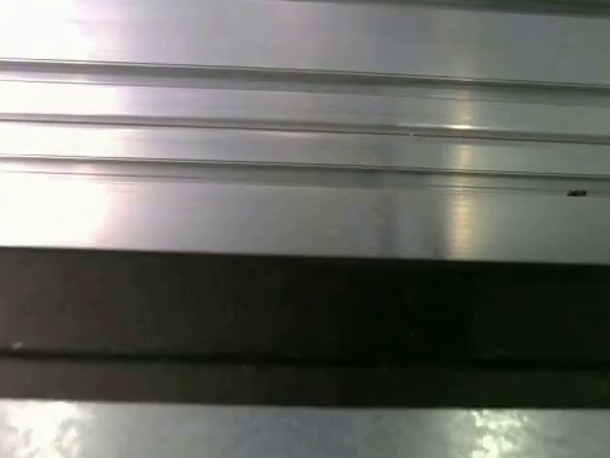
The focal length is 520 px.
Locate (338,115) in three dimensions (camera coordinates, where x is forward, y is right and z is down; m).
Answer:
(0.227, 0.014, -0.049)

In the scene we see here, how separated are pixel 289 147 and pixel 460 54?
0.086 m

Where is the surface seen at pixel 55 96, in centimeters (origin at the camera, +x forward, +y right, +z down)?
(21.8, -10.6, -5.6)

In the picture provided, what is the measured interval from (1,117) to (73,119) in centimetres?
3.0

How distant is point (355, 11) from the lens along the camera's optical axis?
0.226m

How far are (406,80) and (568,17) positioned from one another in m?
0.080

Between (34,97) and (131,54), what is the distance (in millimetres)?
45

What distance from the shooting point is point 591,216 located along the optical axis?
23.4 cm

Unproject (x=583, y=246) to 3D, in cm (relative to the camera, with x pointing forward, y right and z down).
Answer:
(23.3, 12.5, 0.8)

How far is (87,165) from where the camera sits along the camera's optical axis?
22.1 centimetres

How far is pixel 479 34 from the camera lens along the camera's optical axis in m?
0.230

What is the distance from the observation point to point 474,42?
0.230m

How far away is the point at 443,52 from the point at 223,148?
10.5cm

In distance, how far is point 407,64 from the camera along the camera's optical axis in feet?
0.746

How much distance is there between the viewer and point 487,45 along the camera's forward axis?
0.230 metres

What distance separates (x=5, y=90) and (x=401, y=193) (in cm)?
17.4

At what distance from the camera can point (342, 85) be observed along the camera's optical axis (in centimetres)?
22.7

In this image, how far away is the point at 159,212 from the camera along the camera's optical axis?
0.731 ft
